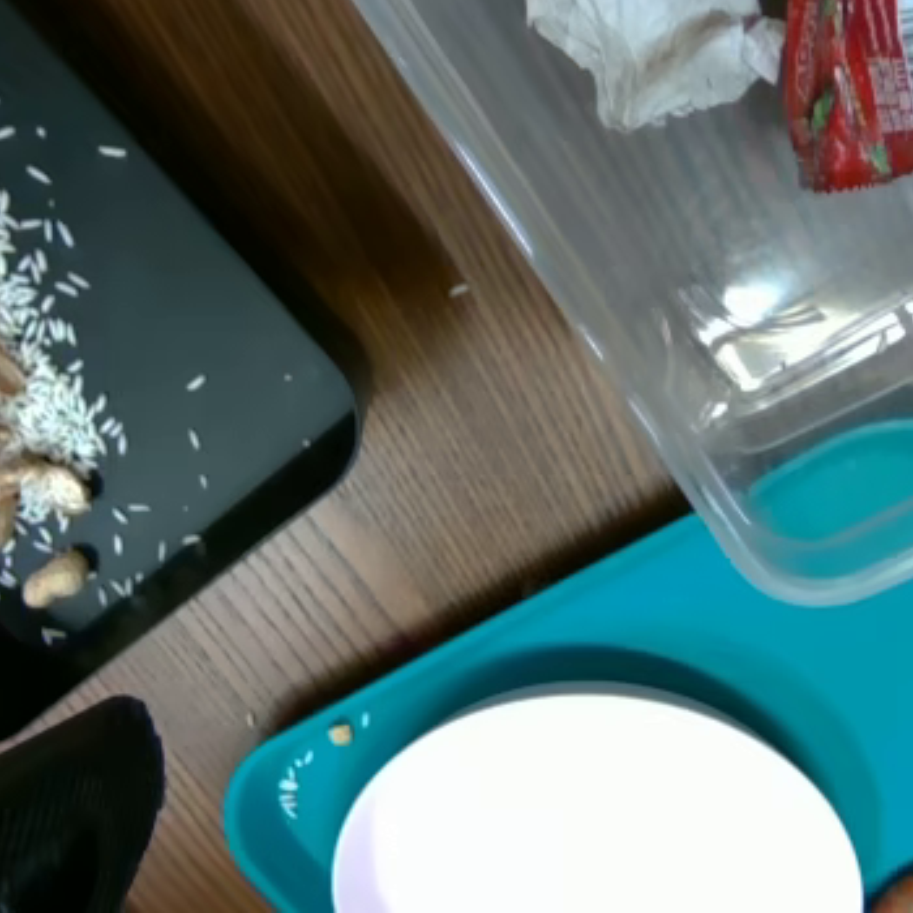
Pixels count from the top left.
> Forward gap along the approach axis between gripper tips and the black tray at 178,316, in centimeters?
Roughly 17.3 cm
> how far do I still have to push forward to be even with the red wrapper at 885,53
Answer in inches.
Roughly 5.8 in
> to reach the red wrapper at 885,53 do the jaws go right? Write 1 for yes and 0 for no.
1
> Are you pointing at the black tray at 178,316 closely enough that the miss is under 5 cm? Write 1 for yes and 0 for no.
0
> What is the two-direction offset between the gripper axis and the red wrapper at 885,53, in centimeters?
Right 7.6 cm, then up 6.8 cm
